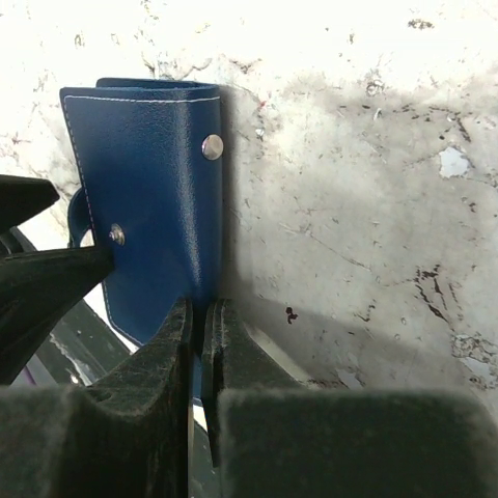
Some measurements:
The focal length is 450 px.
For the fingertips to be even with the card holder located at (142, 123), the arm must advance 3.4 centimetres.
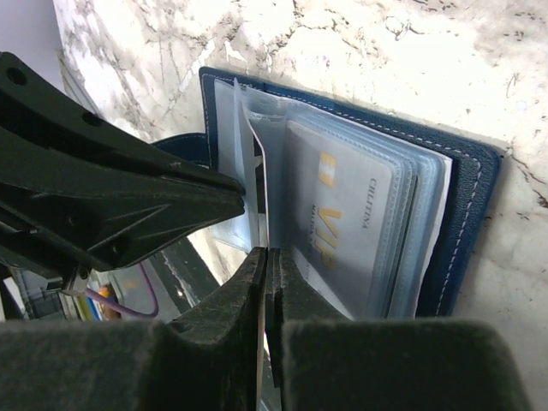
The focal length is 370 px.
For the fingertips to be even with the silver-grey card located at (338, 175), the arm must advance 1.2 centimetres.
